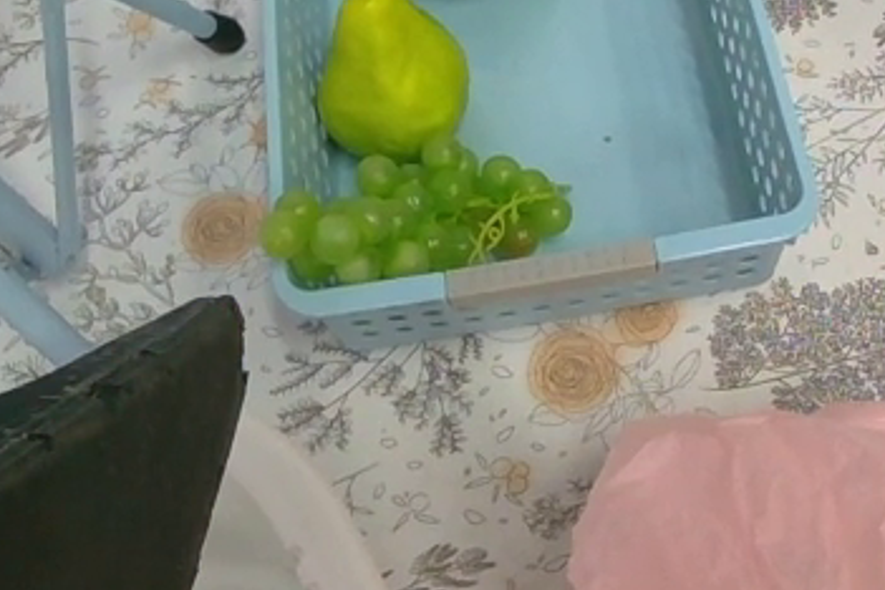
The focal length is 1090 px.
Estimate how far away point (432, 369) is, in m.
0.475
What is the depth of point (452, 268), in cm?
43.5
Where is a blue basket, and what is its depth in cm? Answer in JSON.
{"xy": [634, 99], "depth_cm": 53.0}
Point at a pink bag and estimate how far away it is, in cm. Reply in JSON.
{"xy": [767, 553], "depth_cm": 27.5}
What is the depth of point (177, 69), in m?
0.559
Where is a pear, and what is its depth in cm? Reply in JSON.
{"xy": [394, 61], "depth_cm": 46.7}
